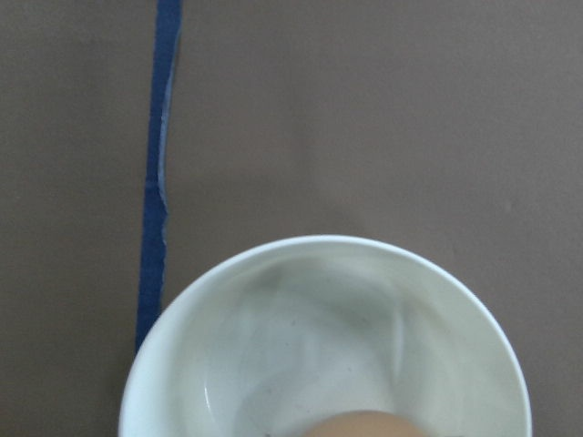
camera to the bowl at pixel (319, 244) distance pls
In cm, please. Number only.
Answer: 15.8
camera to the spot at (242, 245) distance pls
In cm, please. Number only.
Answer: 17.0
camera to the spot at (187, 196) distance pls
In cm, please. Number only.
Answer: 16.9
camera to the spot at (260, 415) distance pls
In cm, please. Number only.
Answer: 16.7
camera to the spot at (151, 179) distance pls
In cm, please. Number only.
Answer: 16.8
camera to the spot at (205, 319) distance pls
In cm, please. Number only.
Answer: 16.1
